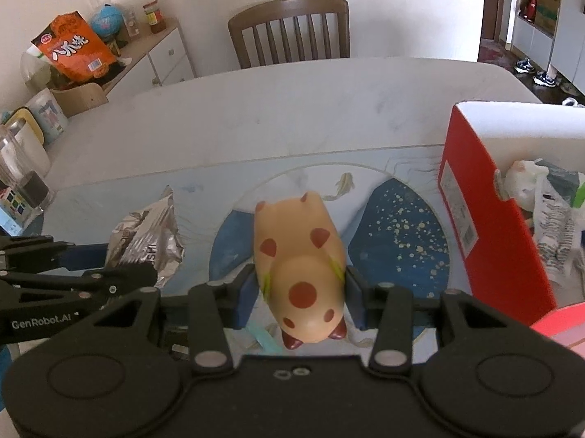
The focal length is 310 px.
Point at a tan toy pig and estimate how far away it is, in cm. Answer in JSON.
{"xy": [298, 246], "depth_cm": 12.8}
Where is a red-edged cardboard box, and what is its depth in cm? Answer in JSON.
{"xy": [489, 135], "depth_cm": 27.9}
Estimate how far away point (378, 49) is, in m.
1.161
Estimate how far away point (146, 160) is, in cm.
45.2
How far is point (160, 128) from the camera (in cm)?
51.1
